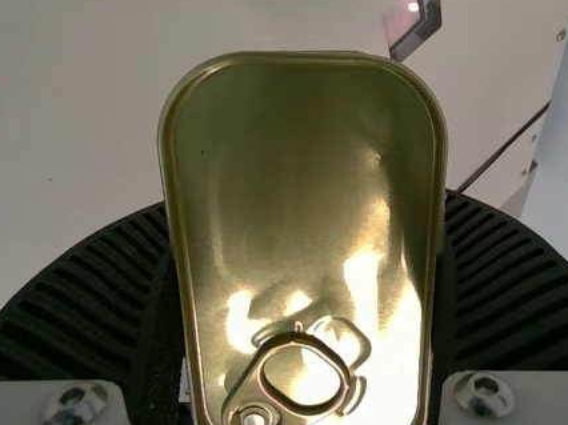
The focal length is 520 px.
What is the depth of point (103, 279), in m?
0.098
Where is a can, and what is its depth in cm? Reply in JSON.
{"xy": [304, 191], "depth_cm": 10.4}
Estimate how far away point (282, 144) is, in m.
0.101
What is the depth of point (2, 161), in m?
0.222
